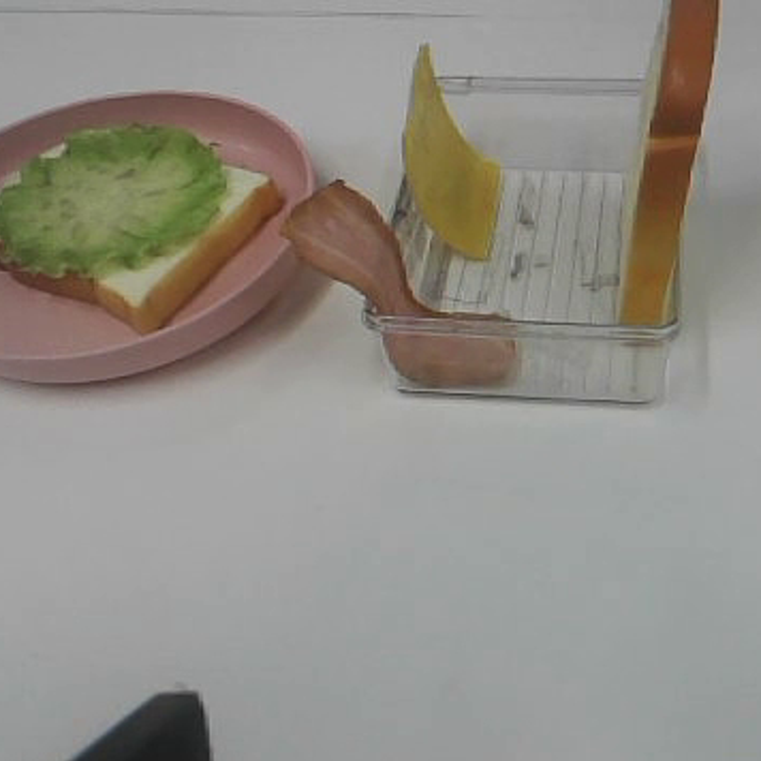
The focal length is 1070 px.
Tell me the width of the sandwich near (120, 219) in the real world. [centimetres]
11.2 centimeters
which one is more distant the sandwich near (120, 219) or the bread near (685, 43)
The sandwich
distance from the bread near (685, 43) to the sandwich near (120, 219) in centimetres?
28.4 centimeters
